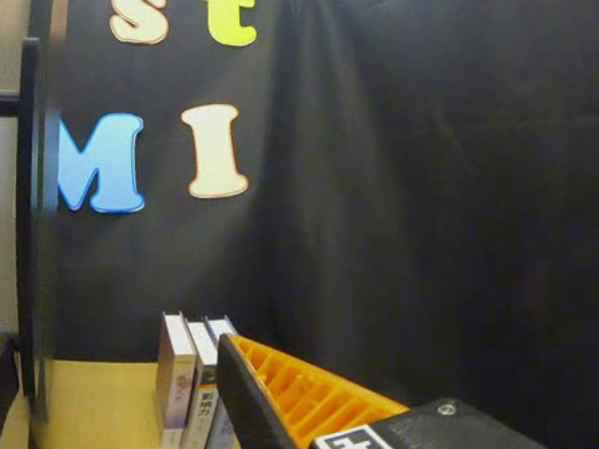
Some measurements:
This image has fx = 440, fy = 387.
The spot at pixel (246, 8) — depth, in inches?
47.2in, roughly.
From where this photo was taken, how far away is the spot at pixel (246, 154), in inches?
The spot at pixel (246, 154) sits about 45.3in away.
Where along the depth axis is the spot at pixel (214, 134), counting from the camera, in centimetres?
110.7cm.
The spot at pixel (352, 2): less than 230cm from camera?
Yes.
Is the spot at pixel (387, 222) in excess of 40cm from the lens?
Yes.
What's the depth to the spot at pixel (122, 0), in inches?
39.5in.
